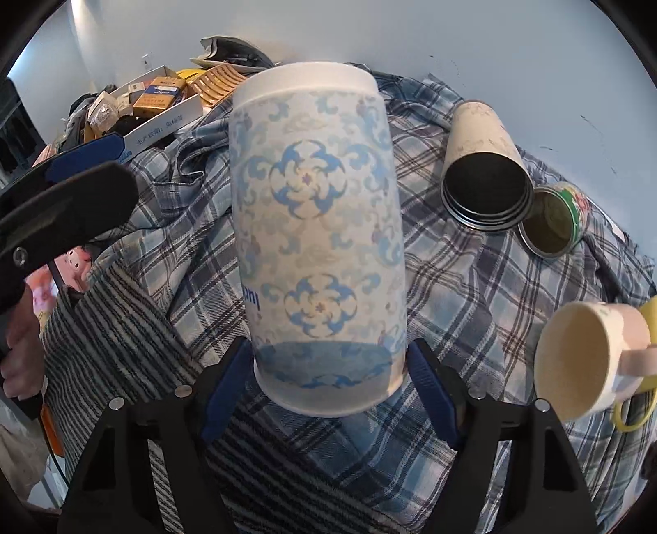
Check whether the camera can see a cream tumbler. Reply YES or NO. YES
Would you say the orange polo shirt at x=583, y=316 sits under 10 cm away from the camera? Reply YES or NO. No orange polo shirt in view
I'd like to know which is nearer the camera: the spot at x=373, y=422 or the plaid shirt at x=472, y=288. The spot at x=373, y=422
